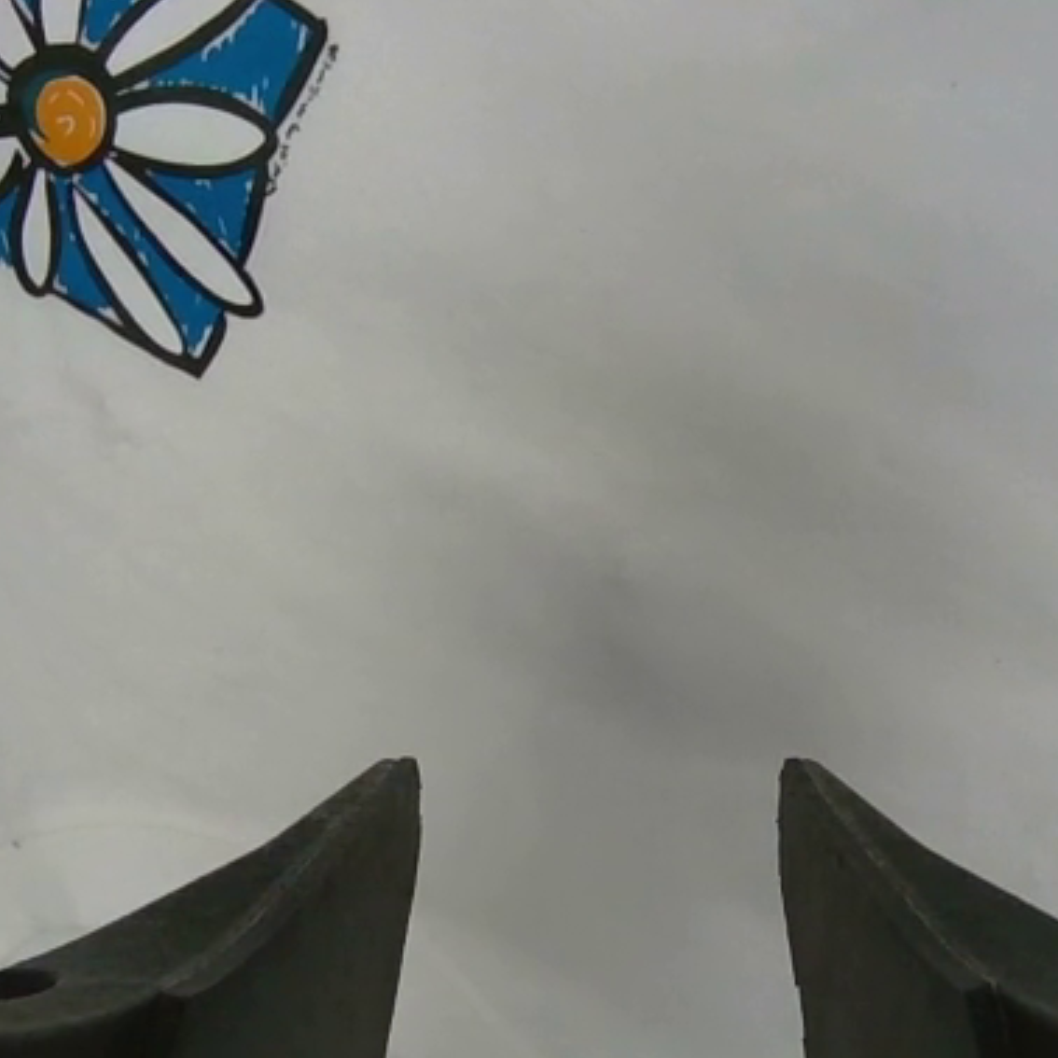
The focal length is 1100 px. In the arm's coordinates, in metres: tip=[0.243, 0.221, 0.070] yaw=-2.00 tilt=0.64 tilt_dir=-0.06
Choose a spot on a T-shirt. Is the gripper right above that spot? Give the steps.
T-shirt: at (600, 396)
Where the gripper would land: (675, 674)
Gap right in the image ≈ -0.014 m
Gap up in the image ≈ 0.048 m
Image right, in the arm's axes = (cos(yaw), sin(yaw)) = (cos(-2.00), sin(-2.00)) = (-0.416, -0.909)
Image up, in the arm's axes = (-sin(yaw), cos(yaw)) = (0.909, -0.416)
Move = gap right × image right + gap up × image up = -0.014 × (-0.416, -0.909) + 0.048 × (0.909, -0.416) = (0.049, -0.007) m
Target = tip + move = (0.243, 0.221) + (0.049, -0.007) = (0.292, 0.214) m
Distance to move = √(0.049² + (-0.007)²) = 0.049 m
Lined up (within 0.02 m)? 0.049 ≥ 0.02, so no
